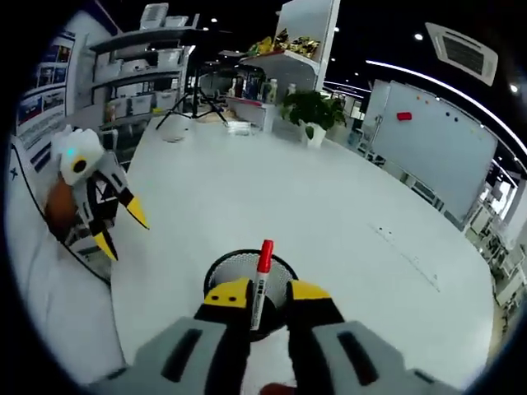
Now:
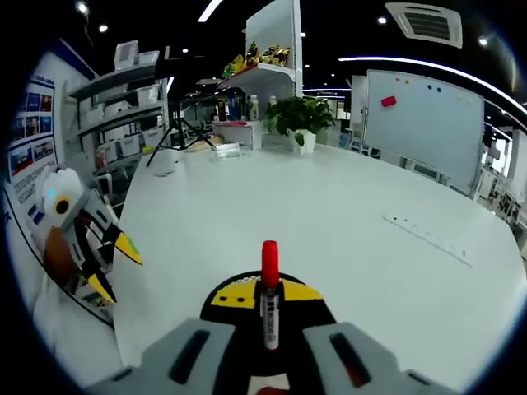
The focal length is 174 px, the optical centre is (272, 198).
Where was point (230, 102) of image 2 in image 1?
[249, 80]
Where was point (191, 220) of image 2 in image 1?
[195, 191]
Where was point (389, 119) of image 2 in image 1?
[401, 133]
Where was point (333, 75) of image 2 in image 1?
[356, 74]
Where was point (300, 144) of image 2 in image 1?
[309, 137]
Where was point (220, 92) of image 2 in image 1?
[240, 66]
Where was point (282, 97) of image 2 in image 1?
[301, 87]
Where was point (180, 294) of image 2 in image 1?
[179, 258]
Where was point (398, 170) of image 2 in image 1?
[398, 185]
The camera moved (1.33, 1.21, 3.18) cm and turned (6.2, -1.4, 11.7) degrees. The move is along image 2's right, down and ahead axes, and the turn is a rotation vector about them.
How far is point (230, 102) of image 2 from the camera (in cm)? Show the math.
Same point in image 1: (249, 80)
Lens distortion: too large to triangulate
Depth by eye ≈ 120.2 cm
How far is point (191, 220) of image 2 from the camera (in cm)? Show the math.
Same point in image 1: (195, 191)
Lens distortion: too large to triangulate
Depth by eye ≈ 36.7 cm
